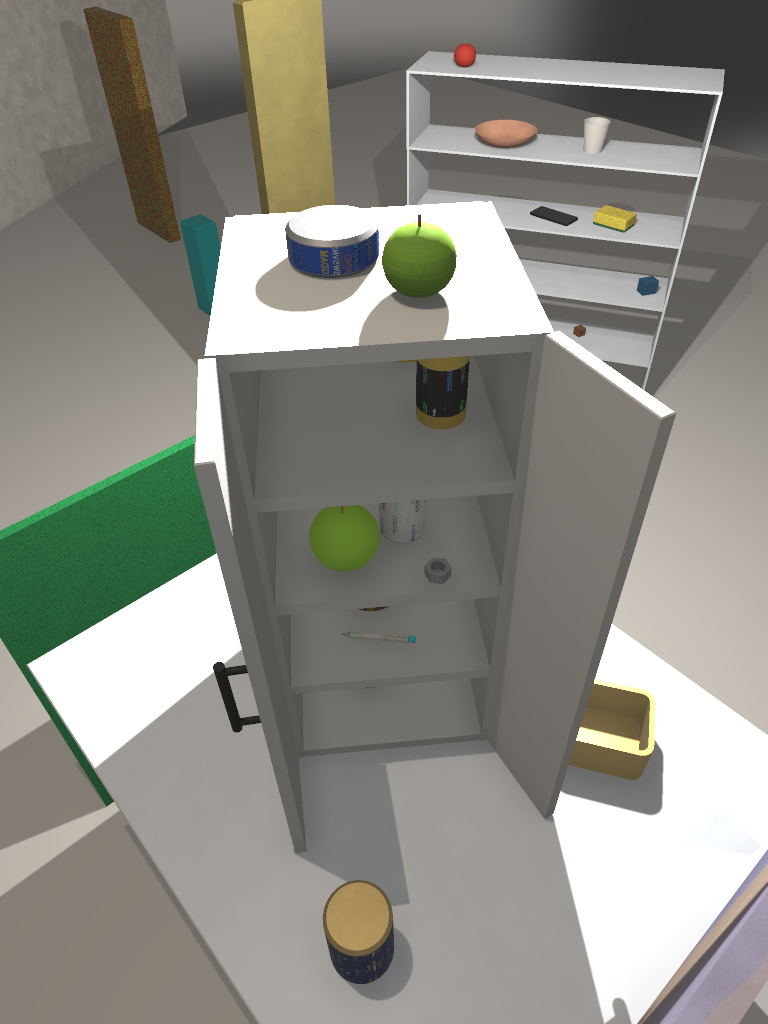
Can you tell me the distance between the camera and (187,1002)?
4.650ft

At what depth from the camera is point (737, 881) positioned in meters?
0.91

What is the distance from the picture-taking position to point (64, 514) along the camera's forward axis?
1212mm

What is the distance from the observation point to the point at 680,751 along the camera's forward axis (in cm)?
102.9

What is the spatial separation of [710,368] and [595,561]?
2549 mm

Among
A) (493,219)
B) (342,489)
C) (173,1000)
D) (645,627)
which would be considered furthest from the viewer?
(645,627)

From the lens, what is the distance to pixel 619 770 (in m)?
0.99

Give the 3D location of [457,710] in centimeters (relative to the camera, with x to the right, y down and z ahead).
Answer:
(10.4, 28.1, 106.4)

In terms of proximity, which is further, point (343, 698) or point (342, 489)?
point (343, 698)

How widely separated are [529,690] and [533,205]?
204.8cm

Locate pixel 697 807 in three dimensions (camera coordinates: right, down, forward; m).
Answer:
(0.406, 0.383, 0.973)

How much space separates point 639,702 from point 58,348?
2.83 m

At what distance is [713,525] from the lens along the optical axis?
7.495 ft

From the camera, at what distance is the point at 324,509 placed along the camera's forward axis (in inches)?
32.23

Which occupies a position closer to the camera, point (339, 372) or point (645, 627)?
point (339, 372)

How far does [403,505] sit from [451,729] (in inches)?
15.22

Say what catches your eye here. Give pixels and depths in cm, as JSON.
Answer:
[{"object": "nut", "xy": [437, 575], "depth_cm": 81.5}]

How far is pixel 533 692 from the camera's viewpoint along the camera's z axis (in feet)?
2.81
